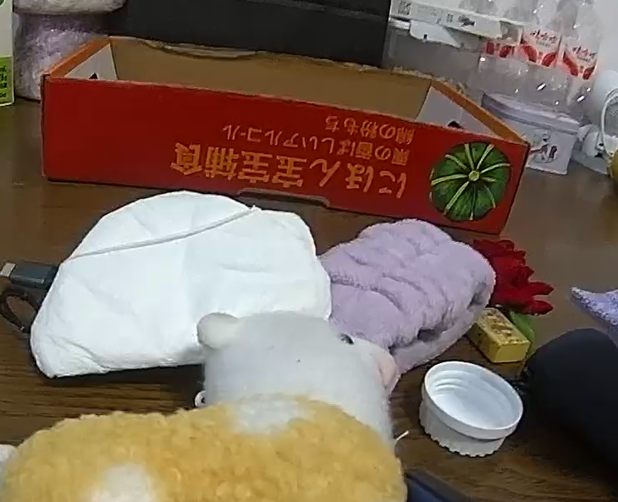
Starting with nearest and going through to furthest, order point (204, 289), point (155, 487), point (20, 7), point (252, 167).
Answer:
1. point (155, 487)
2. point (204, 289)
3. point (252, 167)
4. point (20, 7)

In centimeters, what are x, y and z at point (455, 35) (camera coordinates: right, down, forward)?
(15.6, -22.1, 61.4)

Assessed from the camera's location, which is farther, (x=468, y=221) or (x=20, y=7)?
(x=20, y=7)

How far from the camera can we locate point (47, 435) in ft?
0.40

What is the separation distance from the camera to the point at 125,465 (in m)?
0.12

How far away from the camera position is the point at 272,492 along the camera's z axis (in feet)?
0.37

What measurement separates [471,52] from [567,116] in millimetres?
145

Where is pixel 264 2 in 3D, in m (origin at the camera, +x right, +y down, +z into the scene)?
(-0.036, -0.242, 0.579)

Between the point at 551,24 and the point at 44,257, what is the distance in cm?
68.3

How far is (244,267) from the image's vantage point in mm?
232

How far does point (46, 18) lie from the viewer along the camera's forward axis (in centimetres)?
54.9

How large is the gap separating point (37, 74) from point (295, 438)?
562 millimetres

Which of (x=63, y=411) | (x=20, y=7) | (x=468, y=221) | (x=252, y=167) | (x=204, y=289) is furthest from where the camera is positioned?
(x=20, y=7)

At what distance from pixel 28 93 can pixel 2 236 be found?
1.078 feet

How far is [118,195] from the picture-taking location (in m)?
0.39

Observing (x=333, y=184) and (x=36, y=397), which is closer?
(x=36, y=397)

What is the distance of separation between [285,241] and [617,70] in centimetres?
74.2

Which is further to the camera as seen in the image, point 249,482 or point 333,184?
point 333,184

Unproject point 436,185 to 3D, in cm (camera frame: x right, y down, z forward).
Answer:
(8.7, -4.5, 42.1)

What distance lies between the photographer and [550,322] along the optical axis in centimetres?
34.4

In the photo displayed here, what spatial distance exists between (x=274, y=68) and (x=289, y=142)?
0.733 feet

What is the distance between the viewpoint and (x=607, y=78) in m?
0.73

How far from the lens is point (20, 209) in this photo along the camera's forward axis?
0.35m
